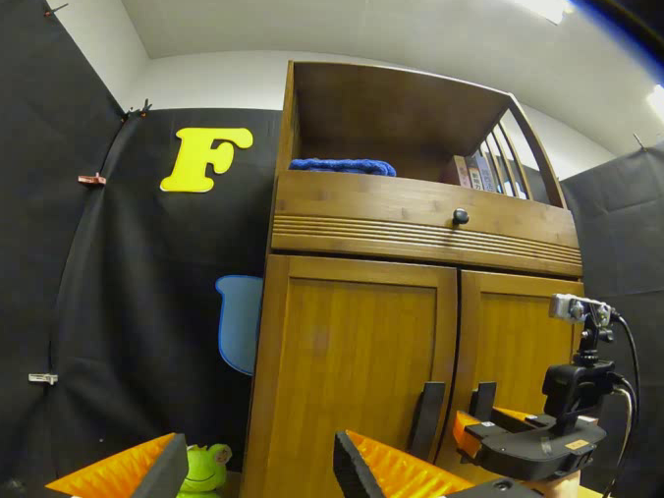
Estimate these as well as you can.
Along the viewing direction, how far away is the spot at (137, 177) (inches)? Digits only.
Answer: 37.1
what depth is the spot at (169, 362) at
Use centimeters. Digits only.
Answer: 79.2
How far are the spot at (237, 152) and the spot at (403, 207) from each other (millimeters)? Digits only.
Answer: 782
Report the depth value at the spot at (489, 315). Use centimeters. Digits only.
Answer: 45.6
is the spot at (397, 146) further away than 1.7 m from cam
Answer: no
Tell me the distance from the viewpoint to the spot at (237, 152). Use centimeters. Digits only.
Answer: 105.9
